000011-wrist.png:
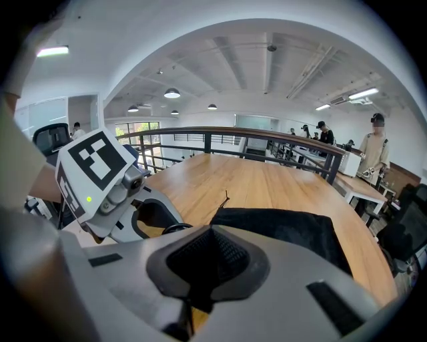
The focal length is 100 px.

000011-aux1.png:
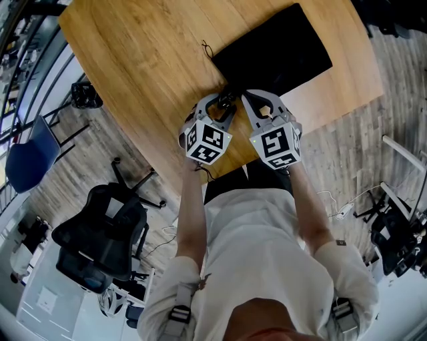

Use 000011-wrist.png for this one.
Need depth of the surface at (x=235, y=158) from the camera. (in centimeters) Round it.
75
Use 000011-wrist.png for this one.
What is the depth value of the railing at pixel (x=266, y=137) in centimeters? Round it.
73
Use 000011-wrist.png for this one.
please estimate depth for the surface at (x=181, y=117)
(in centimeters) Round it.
643
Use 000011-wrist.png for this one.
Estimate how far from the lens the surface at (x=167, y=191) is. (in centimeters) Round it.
34
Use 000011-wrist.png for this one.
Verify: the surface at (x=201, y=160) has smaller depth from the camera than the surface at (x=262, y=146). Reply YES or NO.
YES.
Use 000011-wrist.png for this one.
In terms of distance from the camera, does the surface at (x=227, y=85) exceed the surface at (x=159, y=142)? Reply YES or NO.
NO.
